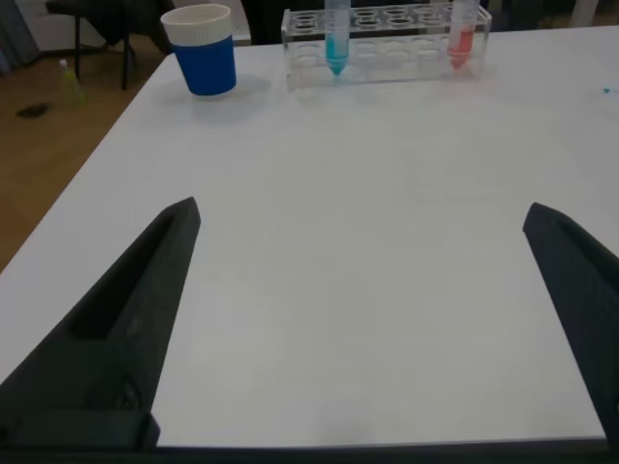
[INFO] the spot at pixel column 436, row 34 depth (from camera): 531 mm
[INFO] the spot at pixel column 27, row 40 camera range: 2687 mm
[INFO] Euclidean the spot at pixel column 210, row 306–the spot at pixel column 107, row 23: 2686 mm
